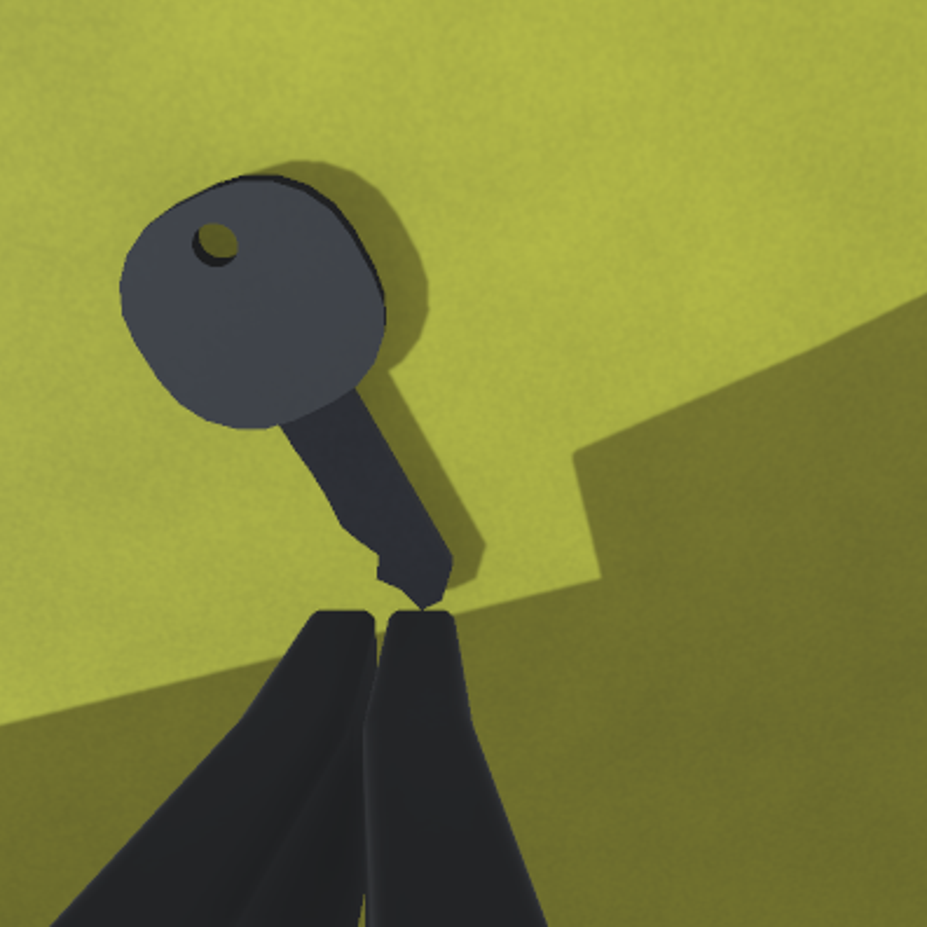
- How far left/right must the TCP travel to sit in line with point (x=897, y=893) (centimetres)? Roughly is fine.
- Just about 6 centimetres to the right.
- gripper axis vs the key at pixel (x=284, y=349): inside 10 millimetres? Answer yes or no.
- no
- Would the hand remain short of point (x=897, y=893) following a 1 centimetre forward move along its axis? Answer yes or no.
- yes
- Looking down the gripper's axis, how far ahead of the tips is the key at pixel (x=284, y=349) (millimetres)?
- The key at pixel (x=284, y=349): 12 millimetres.
